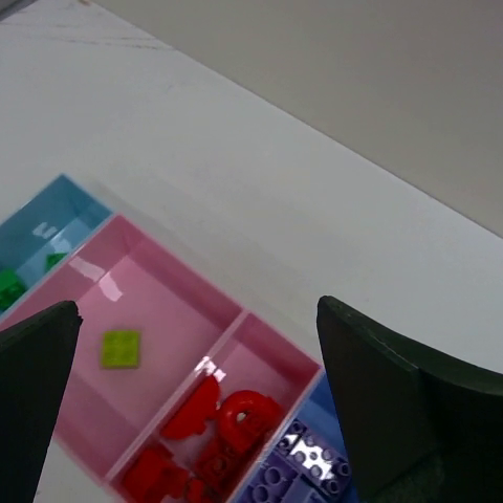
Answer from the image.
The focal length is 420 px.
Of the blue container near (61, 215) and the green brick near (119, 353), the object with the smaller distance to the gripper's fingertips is the green brick.
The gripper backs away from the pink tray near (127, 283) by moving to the right.
